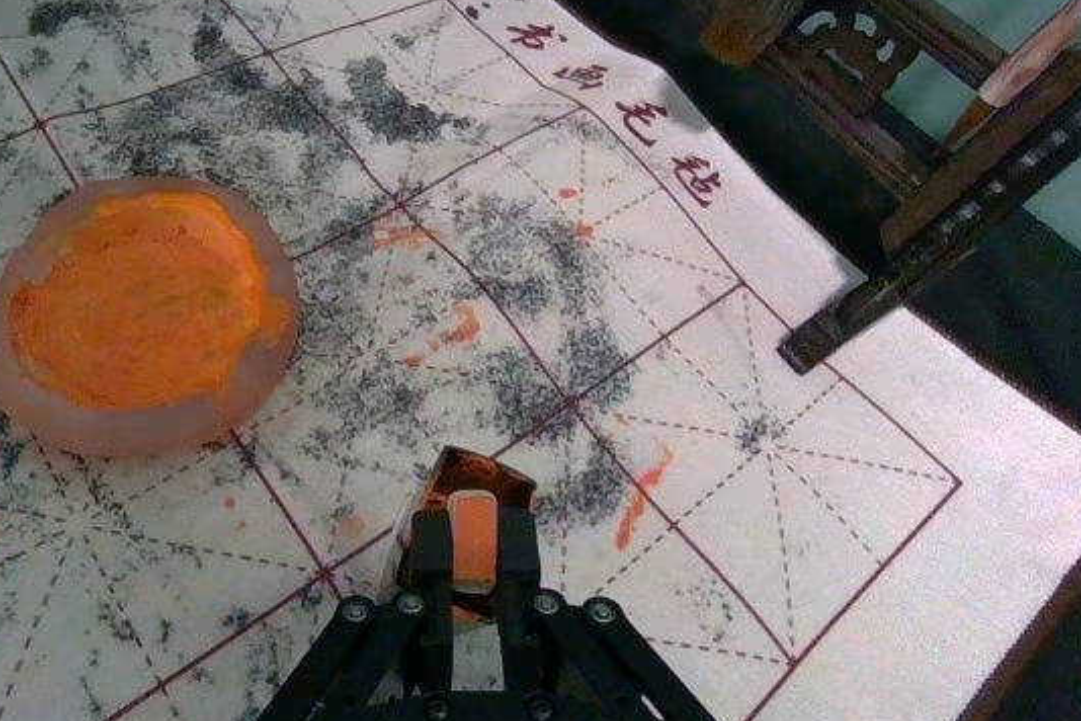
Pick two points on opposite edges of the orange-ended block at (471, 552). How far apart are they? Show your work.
True span ≈ 1.9 cm
Edge pixels: (471, 491), (471, 592)
Span in pixels = 592 - 491 = 101 px
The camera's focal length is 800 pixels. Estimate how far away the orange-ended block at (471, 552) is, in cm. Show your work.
Depth = focal length * true span / span in pixels = 800 * 1.9 / 101 = 15.0 cm
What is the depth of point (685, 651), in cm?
22.8
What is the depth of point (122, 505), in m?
0.226
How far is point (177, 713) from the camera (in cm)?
19.8
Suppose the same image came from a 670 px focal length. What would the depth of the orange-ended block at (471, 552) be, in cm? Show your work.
Depth = focal length * true span / span in pixels = 670 * 1.9 / 101 = 12.6 cm
